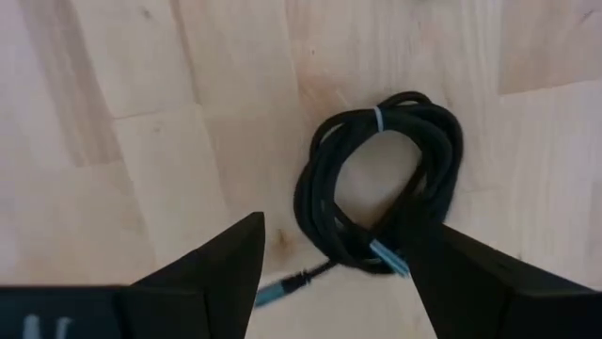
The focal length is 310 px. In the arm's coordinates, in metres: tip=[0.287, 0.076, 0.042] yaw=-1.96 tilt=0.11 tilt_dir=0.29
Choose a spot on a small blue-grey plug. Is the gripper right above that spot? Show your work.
Small blue-grey plug: pixel (396, 263)
Going straight down, the gripper lands at: (329, 191)
Gap right in the picture ≈ 0.031 m
Gap up in the picture ≈ -0.031 m
Picture right, in the arm's axes = (cos(yaw), sin(yaw)) = (cos(-1.96), sin(-1.96)) = (-0.379, -0.925)
Picture up, in the arm's axes = (-sin(yaw), cos(yaw)) = (0.925, -0.379)
Move = gap right × picture right + gap up × picture up = 0.031 × (-0.379, -0.925) + (-0.031) × (0.925, -0.379) = (-0.040, -0.017) m
New position = tip + move = (0.287, 0.076) + (-0.040, -0.017) = (0.247, 0.059) m
Length of the move = √((-0.040)² + (-0.017)²) = 0.043 m
Lined up (within 0.02 m)? 0.043 ≥ 0.02, so no
